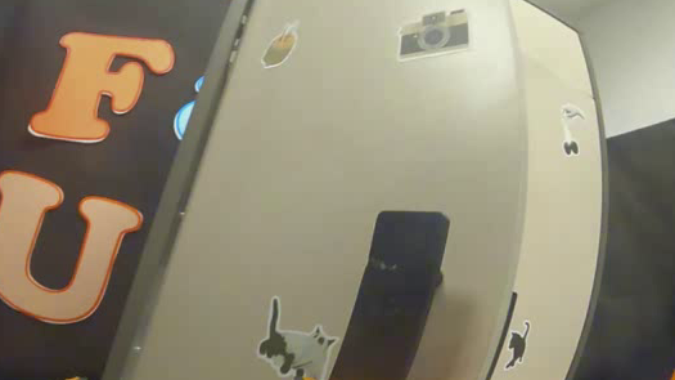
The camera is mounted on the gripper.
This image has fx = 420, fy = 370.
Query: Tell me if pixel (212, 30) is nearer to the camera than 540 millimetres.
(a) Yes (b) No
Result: b
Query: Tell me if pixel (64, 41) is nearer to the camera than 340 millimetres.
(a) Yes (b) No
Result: b
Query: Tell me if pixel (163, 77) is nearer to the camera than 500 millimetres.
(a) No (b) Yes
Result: a
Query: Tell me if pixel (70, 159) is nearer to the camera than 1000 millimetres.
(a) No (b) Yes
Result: b
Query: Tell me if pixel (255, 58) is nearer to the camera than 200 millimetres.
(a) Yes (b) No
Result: b
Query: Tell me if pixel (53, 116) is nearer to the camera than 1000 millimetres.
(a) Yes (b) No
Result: a
